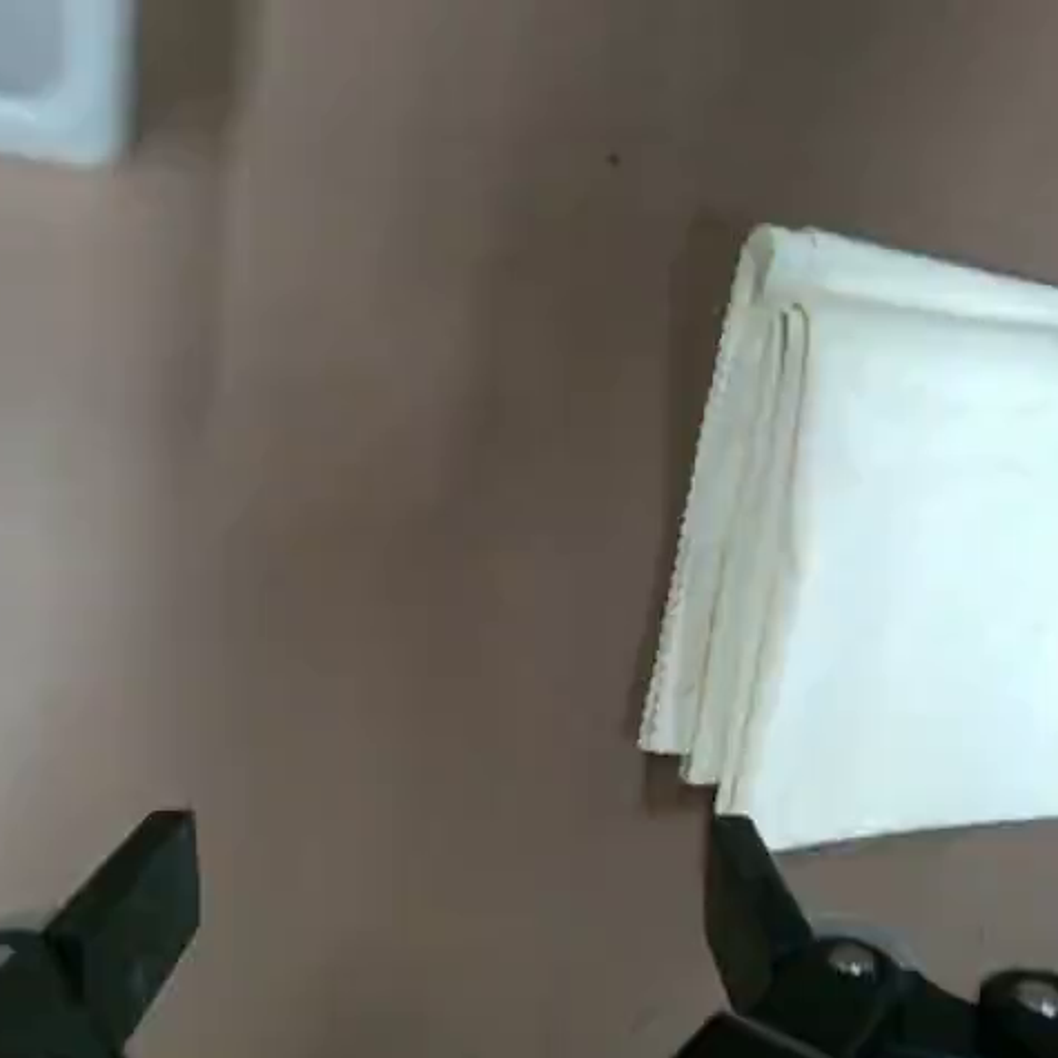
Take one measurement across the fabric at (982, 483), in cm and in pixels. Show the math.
Real size ~ 25.5 cm
Endpoints: (913, 827), (1024, 281)
Size in pixels = sqrt((1024 - 913)**2 + (827 - 281)**2) = 557 px
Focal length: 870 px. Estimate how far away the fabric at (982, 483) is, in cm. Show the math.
Depth = focal length * real size / size in pixels = 870 * 25.5 / 557 = 39.8 cm
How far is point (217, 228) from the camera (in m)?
0.296
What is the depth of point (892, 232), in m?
0.365
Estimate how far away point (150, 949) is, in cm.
12.3
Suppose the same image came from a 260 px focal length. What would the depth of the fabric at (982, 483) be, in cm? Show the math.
Depth = focal length * real size / size in pixels = 260 * 25.5 / 557 = 11.9 cm
